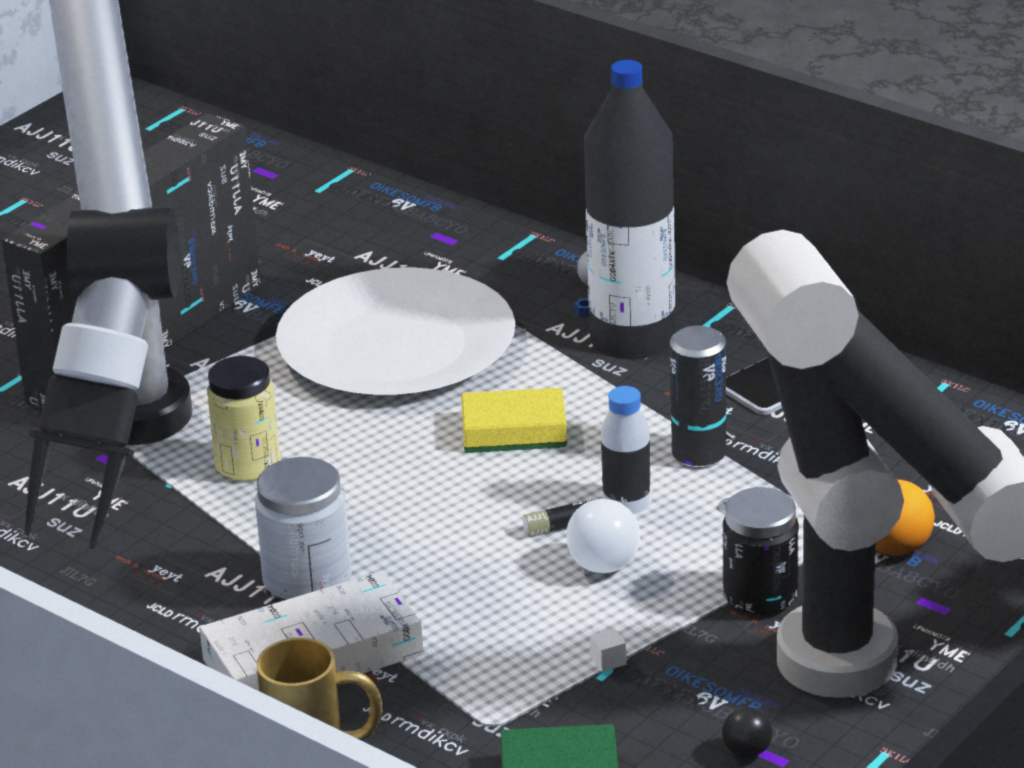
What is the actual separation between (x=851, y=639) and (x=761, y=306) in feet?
1.198

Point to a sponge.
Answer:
(514,420)

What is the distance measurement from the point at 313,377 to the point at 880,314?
587mm

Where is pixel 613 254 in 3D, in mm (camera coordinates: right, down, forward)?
(101, -129, 3204)

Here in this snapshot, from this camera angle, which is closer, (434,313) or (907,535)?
(907,535)

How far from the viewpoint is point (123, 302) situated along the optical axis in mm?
2714

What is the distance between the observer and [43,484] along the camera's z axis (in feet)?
10.237

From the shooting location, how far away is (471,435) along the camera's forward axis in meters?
3.120

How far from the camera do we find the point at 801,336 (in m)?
2.582

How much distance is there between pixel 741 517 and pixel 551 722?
0.830ft

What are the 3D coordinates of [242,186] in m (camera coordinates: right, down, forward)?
(-0.281, -0.206, 3.343)

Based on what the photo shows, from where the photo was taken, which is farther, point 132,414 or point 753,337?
point 753,337

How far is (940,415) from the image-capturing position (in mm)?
2652

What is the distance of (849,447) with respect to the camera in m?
2.675

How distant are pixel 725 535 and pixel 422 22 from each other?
0.895 metres

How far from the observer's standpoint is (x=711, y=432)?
120.86 inches

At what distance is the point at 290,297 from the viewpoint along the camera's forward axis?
3.396m

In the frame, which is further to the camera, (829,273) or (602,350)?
(602,350)

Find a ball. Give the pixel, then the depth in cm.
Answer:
(603, 536), 291.5 cm
